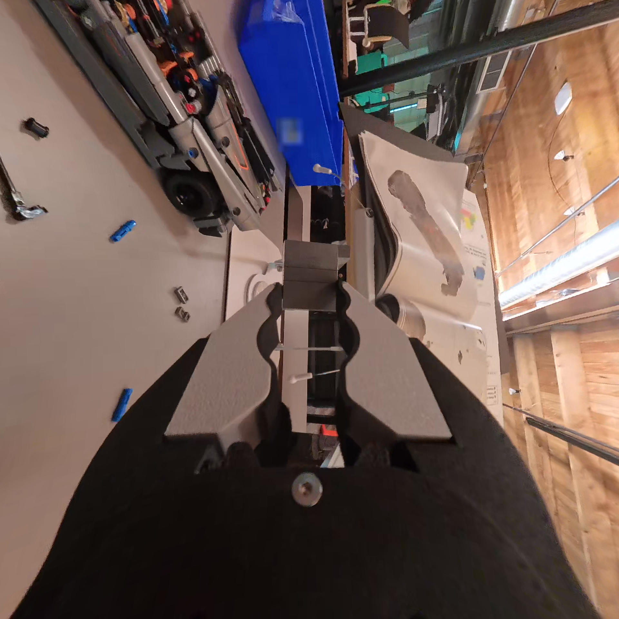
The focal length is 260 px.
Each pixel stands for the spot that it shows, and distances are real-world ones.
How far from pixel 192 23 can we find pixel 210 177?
4.89 inches

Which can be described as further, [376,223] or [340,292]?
[376,223]

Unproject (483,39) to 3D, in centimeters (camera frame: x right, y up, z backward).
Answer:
(51.1, 79.3, -76.2)

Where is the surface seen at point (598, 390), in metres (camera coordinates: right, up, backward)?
(3.713, -1.042, -3.336)

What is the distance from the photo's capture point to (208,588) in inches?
1.51

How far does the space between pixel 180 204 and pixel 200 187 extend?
32 millimetres

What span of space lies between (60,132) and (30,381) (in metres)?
0.155

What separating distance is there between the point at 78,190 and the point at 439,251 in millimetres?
372

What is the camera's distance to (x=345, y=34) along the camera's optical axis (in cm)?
210.7

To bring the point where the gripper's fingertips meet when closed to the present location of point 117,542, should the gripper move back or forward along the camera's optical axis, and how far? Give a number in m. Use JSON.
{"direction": "back", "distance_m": 0.110}

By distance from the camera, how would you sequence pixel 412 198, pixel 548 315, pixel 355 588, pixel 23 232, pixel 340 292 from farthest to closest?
pixel 548 315, pixel 412 198, pixel 23 232, pixel 340 292, pixel 355 588

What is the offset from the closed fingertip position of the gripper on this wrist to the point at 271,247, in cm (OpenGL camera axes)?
(-6.7, 9.4, -30.7)

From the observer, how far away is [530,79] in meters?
4.399

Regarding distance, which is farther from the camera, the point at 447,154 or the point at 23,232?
the point at 447,154

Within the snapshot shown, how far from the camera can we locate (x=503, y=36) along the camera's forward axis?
75.0 centimetres

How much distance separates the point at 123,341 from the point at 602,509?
5498mm

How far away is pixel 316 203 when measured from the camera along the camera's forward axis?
226.9cm

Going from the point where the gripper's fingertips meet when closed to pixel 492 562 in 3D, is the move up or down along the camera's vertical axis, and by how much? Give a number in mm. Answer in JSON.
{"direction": "down", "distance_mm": 55}

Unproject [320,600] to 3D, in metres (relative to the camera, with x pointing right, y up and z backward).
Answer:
(0.002, -0.042, -0.038)

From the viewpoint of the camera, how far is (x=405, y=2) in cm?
275.7

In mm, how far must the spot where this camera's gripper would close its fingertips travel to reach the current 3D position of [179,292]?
159

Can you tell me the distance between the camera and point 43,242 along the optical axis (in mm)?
156

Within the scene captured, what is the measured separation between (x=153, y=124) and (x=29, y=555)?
0.958ft

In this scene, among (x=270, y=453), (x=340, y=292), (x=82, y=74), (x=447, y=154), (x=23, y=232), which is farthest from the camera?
(x=447, y=154)

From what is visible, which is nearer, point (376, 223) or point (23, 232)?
point (23, 232)

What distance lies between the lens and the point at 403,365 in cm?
8.2

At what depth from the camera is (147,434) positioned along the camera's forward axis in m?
0.062
